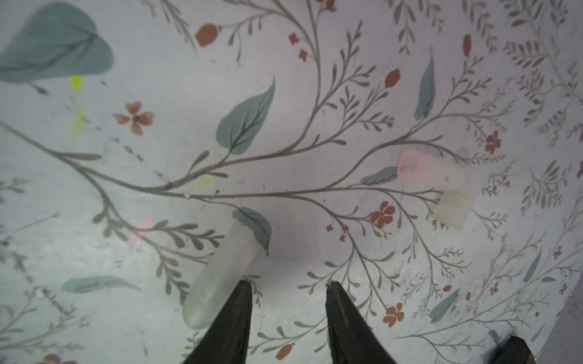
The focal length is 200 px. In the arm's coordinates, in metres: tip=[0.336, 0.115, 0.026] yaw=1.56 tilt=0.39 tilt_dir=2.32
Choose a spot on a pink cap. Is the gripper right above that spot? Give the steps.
Pink cap: pixel (421, 165)
Going straight down, the gripper lands at: (280, 275)
Gap right in the image ~ 0.077 m
Gap up in the image ~ 0.052 m
Image right, in the arm's axes = (cos(yaw), sin(yaw)) = (cos(1.56), sin(1.56)) = (0.011, 1.000)
Image up, in the arm's axes = (-sin(yaw), cos(yaw)) = (-1.000, 0.011)
Move = gap right * image right + gap up * image up = 0.077 * (0.011, 1.000) + 0.052 * (-1.000, 0.011) = (-0.051, 0.078) m
Target = tip + move = (0.336, 0.115) + (-0.051, 0.078) = (0.285, 0.193) m
Length of the move = sqrt((-0.051)**2 + 0.078**2) = 0.093 m
Lined up (within 0.02 m)? 0.093 >= 0.02, so no
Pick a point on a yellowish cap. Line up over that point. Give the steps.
Yellowish cap: pixel (453, 209)
Going straight down, the gripper lands at: (280, 275)
Gap right in the image ~ 0.115 m
Gap up in the image ~ 0.022 m
Image right, in the arm's axes = (cos(yaw), sin(yaw)) = (cos(1.56), sin(1.56)) = (0.011, 1.000)
Image up, in the arm's axes = (-sin(yaw), cos(yaw)) = (-1.000, 0.011)
Move = gap right * image right + gap up * image up = 0.115 * (0.011, 1.000) + 0.022 * (-1.000, 0.011) = (-0.021, 0.115) m
Target = tip + move = (0.336, 0.115) + (-0.021, 0.115) = (0.315, 0.230) m
Length of the move = sqrt((-0.021)**2 + 0.115**2) = 0.117 m
Already lined up (within 0.02 m)? 0.117 >= 0.02, so no
